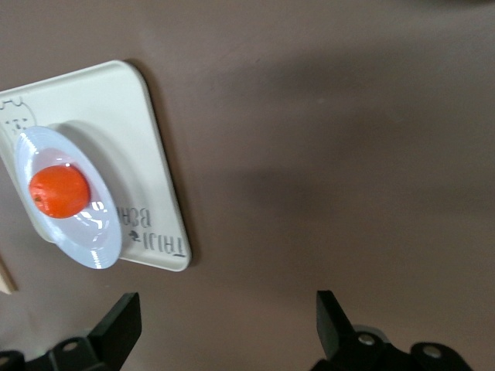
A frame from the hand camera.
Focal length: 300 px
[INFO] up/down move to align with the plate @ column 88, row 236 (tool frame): Down 5.2 cm
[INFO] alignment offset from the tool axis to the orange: Left 24.3 cm, up 2.9 cm
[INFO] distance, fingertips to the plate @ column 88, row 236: 38.4 cm
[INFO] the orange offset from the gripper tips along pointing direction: 24.3 cm
